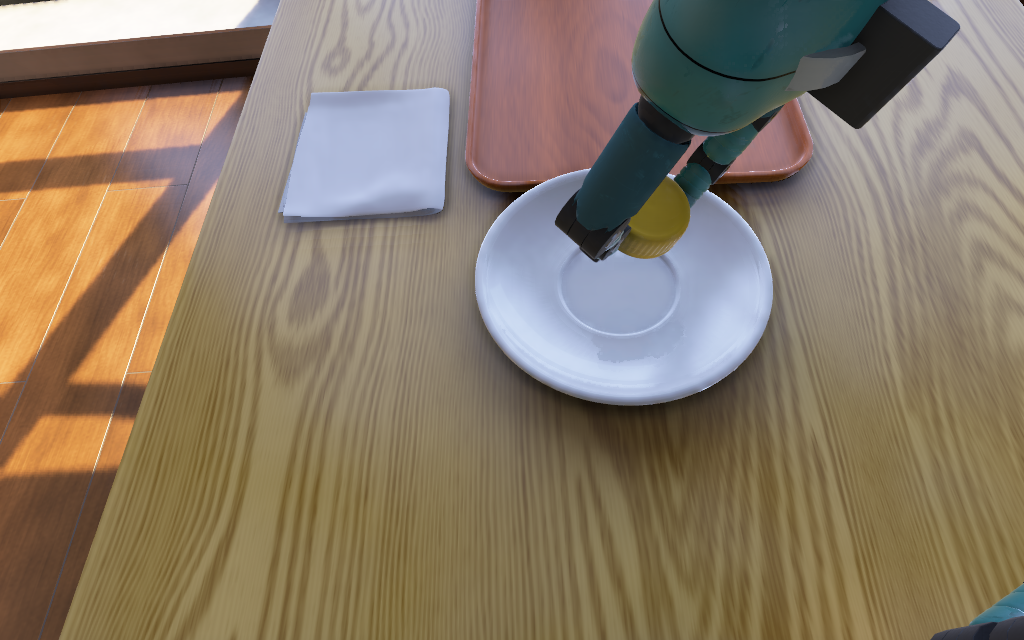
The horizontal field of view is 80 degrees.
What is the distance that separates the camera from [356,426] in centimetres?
31.5

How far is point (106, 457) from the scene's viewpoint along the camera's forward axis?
1.132 m

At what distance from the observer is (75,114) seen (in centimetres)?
169.6

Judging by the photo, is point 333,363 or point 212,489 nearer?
point 212,489

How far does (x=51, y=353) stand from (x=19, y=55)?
961mm

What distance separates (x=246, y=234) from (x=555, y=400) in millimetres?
230

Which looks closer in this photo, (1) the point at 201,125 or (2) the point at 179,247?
(2) the point at 179,247

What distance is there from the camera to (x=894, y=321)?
0.327m

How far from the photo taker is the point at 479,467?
299 millimetres

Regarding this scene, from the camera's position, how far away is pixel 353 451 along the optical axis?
1.011 ft

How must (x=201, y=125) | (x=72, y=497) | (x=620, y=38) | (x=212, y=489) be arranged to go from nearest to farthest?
(x=212, y=489), (x=620, y=38), (x=72, y=497), (x=201, y=125)

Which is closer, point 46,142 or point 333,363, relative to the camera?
point 333,363

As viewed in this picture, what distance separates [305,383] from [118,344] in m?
1.173

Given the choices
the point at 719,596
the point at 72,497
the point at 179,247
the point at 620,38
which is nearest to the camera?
the point at 719,596

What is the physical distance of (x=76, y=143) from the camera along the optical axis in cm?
162.8

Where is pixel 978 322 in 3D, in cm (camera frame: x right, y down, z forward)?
(24.8, 0.1, 32.4)

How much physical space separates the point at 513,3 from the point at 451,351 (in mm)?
331

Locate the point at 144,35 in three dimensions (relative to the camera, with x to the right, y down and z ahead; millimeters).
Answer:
(-986, -763, 1634)

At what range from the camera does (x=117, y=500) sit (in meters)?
0.303

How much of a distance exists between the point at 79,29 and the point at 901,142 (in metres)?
2.041

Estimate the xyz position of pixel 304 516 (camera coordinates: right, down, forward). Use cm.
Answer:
(-10.0, 9.4, 29.2)

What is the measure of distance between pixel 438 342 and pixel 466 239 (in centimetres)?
7.5

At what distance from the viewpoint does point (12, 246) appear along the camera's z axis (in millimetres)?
1440
